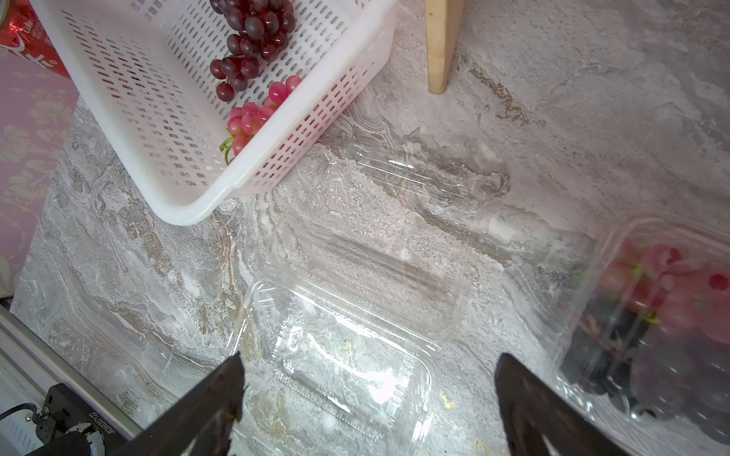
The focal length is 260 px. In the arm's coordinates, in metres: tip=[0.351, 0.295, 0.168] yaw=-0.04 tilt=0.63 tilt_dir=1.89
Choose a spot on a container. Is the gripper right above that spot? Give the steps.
Container: at (138, 49)
Where the gripper would land: (406, 302)
Offset right in the picture ≈ -0.311 m
Offset up in the picture ≈ 0.267 m
Picture right, in the arm's axes = (cos(yaw), sin(yaw)) = (cos(-0.04), sin(-0.04)) = (0.999, -0.040)
Picture up, in the arm's axes = (-sin(yaw), cos(yaw)) = (0.040, 0.999)
Move = offset right × picture right + offset up × picture up = -0.311 × (0.999, -0.040) + 0.267 × (0.040, 0.999) = (-0.300, 0.279) m
New position = tip + move = (0.351, 0.295) + (-0.300, 0.279) = (0.051, 0.574) m
Length of the move = √((-0.300)² + 0.279²) = 0.410 m
Lined up (within 0.02 m)? 0.410 ≥ 0.02, so no
